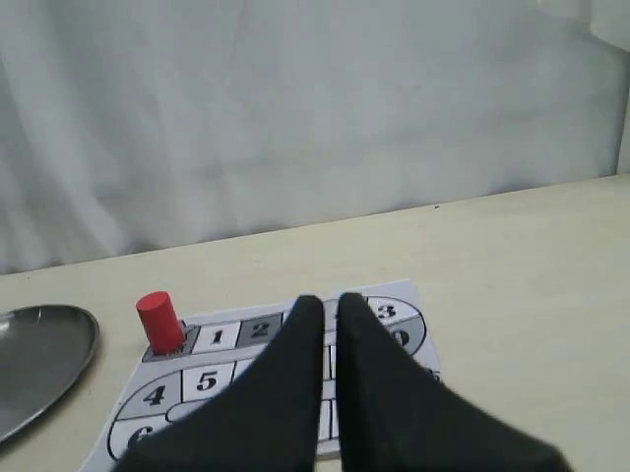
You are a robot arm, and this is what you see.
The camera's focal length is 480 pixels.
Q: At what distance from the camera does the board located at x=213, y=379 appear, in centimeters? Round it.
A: Approx. 46 cm
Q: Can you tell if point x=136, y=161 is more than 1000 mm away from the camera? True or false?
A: False
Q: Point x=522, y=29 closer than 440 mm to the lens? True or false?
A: False
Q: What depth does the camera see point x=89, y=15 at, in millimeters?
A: Approx. 617 mm
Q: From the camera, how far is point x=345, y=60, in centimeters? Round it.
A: Approx. 64 cm
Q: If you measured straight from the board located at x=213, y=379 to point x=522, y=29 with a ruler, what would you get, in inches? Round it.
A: Approx. 22 in
